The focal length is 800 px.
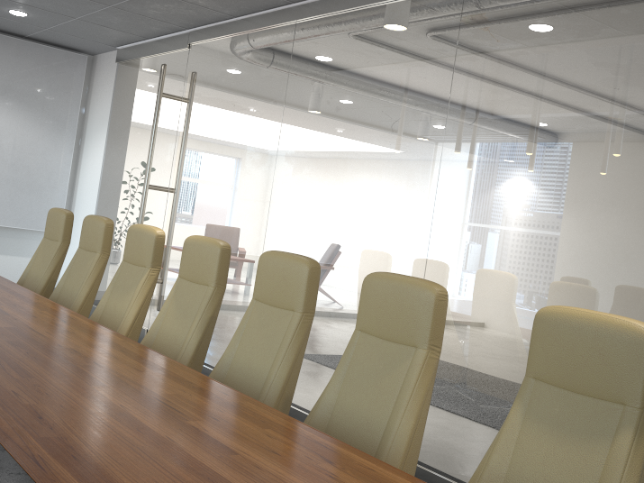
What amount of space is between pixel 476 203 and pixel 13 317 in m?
2.93

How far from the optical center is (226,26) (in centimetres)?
800

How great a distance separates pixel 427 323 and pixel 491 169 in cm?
236

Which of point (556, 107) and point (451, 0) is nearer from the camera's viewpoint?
point (556, 107)

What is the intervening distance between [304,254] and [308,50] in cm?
179

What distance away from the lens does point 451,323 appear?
17.4 ft

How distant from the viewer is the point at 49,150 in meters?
10.6

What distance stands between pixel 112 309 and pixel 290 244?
209cm

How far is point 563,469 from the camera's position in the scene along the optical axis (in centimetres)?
252

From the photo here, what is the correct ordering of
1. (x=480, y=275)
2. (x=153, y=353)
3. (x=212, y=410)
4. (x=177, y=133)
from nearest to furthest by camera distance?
(x=212, y=410)
(x=153, y=353)
(x=480, y=275)
(x=177, y=133)

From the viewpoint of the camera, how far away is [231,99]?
25.6 feet

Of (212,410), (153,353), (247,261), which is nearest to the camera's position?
(212,410)

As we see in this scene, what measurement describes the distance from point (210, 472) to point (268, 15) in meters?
6.02

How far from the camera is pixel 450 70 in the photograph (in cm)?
553

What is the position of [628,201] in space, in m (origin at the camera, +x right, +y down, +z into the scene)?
(1.65, -0.22, 4.40)

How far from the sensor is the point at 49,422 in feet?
7.27

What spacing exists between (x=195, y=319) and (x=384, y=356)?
4.71ft

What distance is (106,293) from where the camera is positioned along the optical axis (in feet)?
17.0

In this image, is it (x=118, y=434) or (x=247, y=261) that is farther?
(x=247, y=261)

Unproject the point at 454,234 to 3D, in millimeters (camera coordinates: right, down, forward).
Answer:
(876, -46, 5351)

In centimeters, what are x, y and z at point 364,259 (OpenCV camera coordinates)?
(32, 14, 603)

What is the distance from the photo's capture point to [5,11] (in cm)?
893

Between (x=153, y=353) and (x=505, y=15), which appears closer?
(x=153, y=353)
